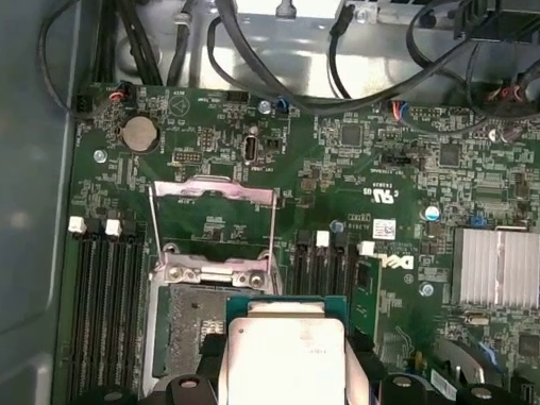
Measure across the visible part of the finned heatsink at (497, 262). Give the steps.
Actual size ≈ 4.2 cm
Opposite edges: (495, 305), (499, 230)
Size in the image = √((499 − 495)² + (305 − 230)²) = 75 px
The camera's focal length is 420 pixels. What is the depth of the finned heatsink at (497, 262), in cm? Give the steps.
Depth = focal length × actual size / size in the image = 420 × 4.2 / 75 = 23.5 cm
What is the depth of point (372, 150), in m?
0.25
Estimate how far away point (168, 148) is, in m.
0.25
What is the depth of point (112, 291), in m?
0.24
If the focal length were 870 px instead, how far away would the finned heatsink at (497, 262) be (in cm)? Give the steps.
Depth = focal length × actual size / size in the image = 870 × 4.2 / 75 = 48.7 cm
